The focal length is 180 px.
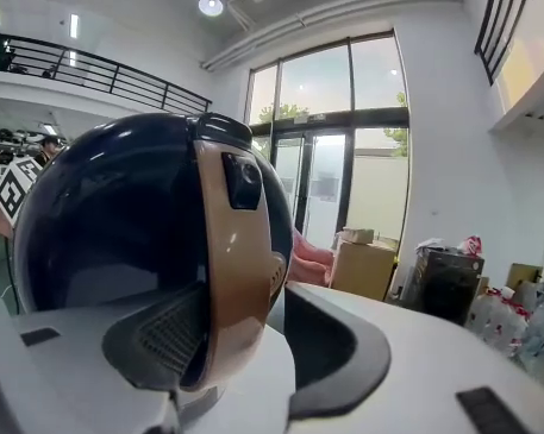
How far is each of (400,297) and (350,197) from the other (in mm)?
1698

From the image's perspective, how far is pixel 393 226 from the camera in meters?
2.600

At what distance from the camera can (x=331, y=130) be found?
3.024 metres

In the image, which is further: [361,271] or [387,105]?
[387,105]

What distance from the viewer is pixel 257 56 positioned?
342.8 centimetres

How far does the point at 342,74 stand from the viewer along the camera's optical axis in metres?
2.806

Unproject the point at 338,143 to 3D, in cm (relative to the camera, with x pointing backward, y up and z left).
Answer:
(-302.3, 129.5, -122.4)

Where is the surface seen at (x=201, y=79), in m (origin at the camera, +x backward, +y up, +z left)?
(-4.052, 3.977, 1.946)

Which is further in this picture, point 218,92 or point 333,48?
point 218,92

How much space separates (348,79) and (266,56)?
7.129 ft

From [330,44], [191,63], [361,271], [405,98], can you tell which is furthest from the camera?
[191,63]

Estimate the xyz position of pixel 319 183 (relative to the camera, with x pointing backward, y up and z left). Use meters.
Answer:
(-3.274, 0.603, -0.886)

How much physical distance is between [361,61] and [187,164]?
13.758ft

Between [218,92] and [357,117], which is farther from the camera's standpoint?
[218,92]

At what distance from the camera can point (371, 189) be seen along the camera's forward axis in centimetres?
277.0

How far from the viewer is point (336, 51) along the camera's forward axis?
2801 mm

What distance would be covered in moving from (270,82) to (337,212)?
3.461 m

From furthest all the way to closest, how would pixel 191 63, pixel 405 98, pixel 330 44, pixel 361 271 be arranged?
pixel 191 63 > pixel 330 44 > pixel 405 98 > pixel 361 271

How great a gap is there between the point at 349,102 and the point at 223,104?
324.2 centimetres

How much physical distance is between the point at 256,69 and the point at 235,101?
1173 mm

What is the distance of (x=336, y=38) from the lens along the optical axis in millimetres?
2663

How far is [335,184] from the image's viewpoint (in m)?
3.116

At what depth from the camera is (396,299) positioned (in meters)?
2.239
